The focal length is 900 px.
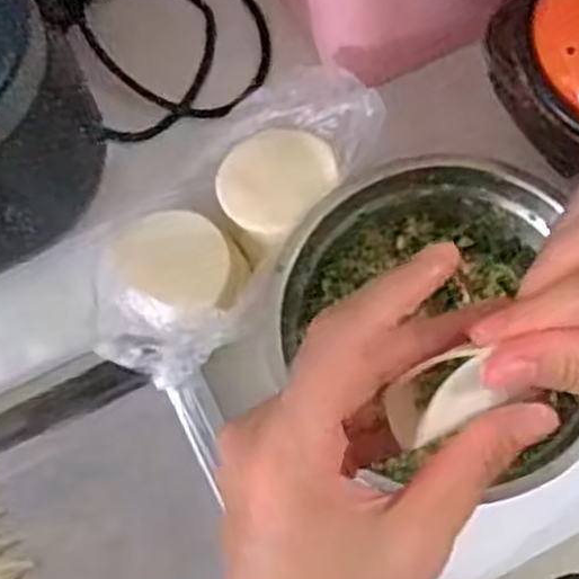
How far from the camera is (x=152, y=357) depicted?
59.0 cm

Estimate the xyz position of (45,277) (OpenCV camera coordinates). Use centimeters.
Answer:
(-17.3, -0.8, 64.9)

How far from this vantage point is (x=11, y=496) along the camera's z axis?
0.61 metres

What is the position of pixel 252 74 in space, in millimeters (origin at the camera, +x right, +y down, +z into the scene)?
(-28, -165, 706)

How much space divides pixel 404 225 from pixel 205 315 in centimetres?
15.4

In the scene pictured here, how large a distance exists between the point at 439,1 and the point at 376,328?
0.43 metres

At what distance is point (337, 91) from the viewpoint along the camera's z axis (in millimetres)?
616

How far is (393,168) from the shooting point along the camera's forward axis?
24.32 inches

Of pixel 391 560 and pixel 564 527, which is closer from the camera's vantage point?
pixel 391 560

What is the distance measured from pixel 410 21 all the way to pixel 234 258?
204mm

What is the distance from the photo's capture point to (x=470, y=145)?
0.68m

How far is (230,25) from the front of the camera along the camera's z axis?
72.0 cm

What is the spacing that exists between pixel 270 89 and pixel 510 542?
1.160 feet

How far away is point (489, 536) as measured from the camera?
24.09 inches

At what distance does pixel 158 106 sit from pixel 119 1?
0.316 feet

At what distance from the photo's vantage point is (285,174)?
2.010 feet

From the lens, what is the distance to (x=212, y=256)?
603 millimetres

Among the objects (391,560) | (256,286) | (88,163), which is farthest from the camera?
(88,163)

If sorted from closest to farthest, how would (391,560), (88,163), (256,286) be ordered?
1. (391,560)
2. (256,286)
3. (88,163)

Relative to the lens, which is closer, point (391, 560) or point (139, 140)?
point (391, 560)

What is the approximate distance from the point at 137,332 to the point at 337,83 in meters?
0.21

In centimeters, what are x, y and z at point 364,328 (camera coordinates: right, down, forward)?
(2.2, 1.1, 25.8)

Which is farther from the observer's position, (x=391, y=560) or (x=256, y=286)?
(x=256, y=286)
